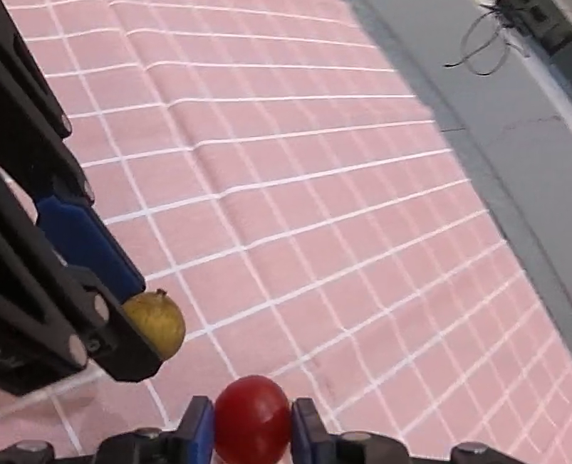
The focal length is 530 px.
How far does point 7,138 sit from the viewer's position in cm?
14.0

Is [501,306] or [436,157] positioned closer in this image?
[501,306]

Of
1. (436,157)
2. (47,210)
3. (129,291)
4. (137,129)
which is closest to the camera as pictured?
(47,210)

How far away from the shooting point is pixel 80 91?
318 millimetres

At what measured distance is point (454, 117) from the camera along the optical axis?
1.642 m

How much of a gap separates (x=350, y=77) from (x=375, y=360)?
302 millimetres

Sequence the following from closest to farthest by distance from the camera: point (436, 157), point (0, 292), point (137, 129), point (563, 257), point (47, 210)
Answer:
point (0, 292) → point (47, 210) → point (137, 129) → point (436, 157) → point (563, 257)

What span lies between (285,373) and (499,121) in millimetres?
1489

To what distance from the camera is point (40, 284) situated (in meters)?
0.105

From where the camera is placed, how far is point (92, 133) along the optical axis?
1.005ft

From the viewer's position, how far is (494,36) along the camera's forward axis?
1488 millimetres

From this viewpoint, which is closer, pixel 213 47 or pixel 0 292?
pixel 0 292

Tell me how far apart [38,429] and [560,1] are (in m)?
1.894

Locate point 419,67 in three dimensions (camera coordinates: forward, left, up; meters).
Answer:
(1.688, -0.445, 0.552)

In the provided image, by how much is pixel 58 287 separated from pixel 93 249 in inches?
2.25

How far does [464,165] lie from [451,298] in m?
1.199

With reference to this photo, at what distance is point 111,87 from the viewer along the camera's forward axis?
0.334 metres

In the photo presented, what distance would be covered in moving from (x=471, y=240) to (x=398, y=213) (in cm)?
9.9

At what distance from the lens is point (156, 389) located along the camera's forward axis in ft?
0.806

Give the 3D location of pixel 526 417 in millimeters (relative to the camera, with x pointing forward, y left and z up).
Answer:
(405, -209, -154)

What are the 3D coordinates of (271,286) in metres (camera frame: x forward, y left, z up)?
(0.321, 0.009, -0.033)

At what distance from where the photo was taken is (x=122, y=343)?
14.8 cm

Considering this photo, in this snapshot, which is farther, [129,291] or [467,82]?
[467,82]
